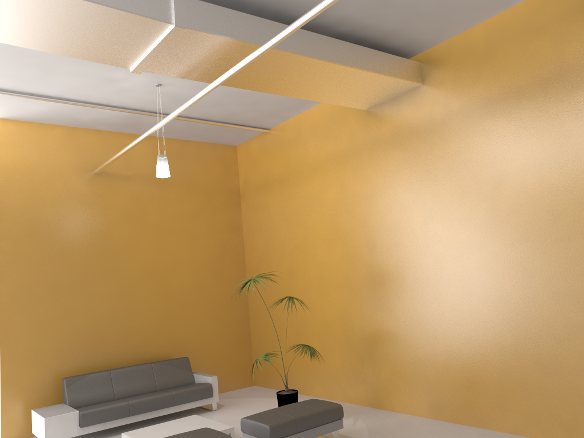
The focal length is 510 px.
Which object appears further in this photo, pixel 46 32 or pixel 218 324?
pixel 218 324

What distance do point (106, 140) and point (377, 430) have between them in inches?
234

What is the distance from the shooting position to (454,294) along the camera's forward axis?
19.4 ft

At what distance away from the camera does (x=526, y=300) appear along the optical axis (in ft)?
17.2

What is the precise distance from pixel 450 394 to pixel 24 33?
573cm

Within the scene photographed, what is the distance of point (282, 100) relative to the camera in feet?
24.8

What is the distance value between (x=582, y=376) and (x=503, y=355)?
2.62ft

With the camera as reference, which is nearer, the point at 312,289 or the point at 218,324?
the point at 312,289

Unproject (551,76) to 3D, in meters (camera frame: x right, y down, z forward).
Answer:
(2.60, -1.43, 5.08)

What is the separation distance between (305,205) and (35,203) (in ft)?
13.3

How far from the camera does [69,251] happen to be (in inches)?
299

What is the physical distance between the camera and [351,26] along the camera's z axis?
218 inches

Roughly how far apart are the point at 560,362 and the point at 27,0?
5649 millimetres

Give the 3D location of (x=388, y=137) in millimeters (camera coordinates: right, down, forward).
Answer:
(1284, -1094, 6758)

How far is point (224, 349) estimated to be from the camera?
29.3 feet

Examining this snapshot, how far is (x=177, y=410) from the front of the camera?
719cm

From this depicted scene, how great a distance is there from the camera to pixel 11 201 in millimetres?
7229

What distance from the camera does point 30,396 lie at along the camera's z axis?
700 centimetres

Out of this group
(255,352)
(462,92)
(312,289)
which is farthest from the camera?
(255,352)

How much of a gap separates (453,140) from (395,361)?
115 inches

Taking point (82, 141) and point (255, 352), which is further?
point (255, 352)

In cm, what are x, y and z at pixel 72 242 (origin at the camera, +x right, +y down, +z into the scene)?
(-332, 36, 766)

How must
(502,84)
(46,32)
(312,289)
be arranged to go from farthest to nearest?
(312,289), (502,84), (46,32)
